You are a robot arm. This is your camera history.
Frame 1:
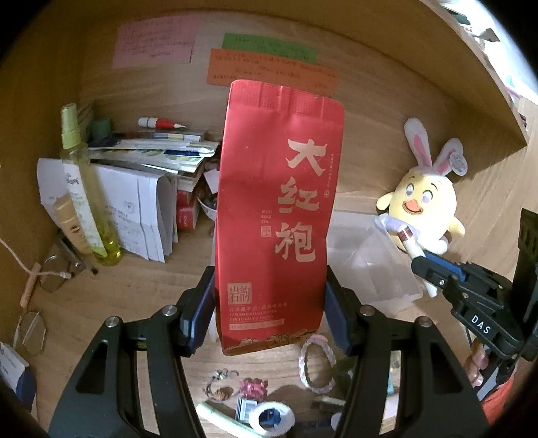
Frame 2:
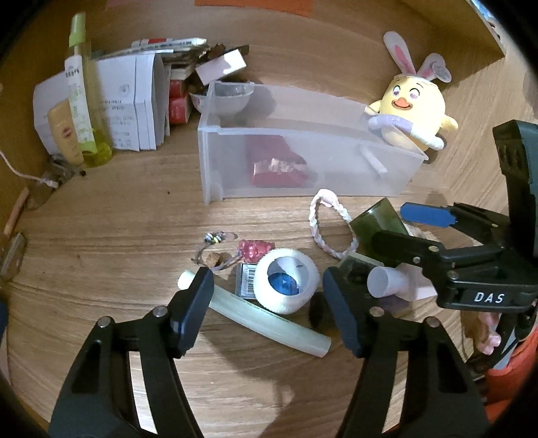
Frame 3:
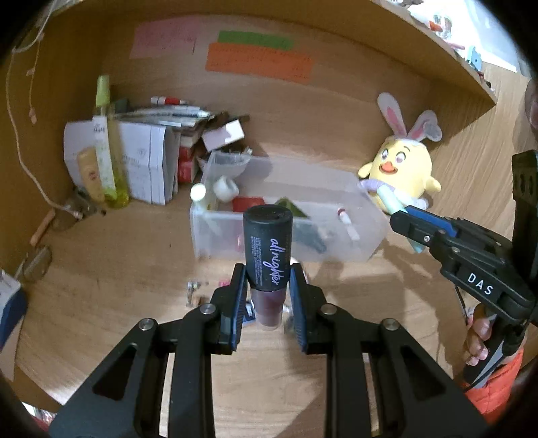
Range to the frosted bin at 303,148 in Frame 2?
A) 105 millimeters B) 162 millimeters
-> B)
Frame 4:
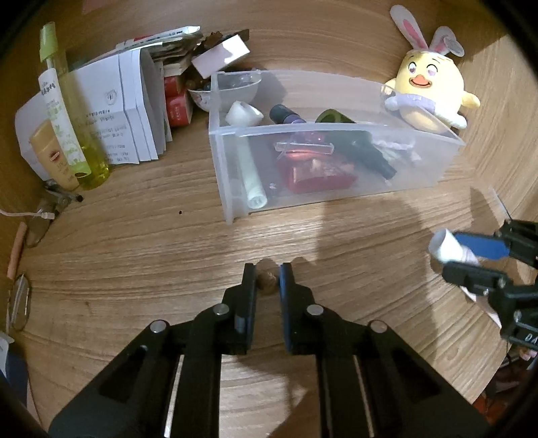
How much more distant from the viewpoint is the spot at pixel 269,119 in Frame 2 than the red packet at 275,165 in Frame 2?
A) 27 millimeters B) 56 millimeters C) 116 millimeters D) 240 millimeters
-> C)
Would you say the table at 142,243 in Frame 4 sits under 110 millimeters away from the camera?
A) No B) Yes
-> A)
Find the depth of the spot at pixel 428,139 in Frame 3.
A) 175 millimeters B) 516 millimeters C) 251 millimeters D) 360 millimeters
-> D)
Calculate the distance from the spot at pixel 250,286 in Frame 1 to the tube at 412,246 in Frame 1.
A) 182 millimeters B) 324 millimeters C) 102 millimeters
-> A)
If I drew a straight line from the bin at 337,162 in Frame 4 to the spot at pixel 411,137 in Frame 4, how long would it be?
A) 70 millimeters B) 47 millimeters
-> A)
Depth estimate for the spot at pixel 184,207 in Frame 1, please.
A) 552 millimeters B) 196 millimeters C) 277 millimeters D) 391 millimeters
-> C)
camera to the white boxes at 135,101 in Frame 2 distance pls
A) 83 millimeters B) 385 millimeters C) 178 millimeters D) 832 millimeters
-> C)
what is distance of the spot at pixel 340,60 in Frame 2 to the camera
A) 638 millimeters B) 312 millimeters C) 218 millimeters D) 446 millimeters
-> B)
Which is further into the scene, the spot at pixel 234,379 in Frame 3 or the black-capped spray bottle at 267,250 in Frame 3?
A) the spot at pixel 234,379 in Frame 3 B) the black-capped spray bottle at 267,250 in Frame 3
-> A)
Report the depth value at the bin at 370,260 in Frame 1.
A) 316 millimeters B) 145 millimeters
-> A)
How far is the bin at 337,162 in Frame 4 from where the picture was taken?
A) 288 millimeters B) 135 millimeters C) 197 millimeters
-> B)
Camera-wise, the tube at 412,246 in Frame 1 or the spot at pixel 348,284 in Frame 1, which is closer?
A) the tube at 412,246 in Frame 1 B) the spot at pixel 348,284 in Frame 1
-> A)
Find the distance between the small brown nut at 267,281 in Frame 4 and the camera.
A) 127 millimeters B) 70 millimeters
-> A)
